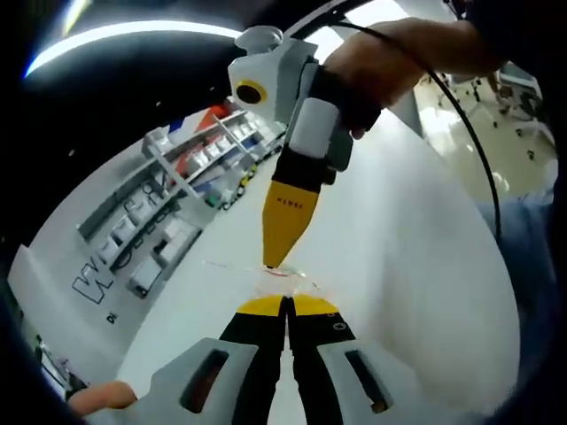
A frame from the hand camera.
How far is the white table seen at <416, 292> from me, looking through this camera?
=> ~11.4 cm.
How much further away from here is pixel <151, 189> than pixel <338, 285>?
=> ~208.7 cm.
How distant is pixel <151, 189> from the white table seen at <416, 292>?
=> ~307.8 cm.
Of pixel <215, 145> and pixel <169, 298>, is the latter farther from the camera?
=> No.
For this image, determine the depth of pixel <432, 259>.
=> ~12.2 cm.
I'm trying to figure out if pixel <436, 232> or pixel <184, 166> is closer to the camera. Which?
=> Pixel <436, 232>.
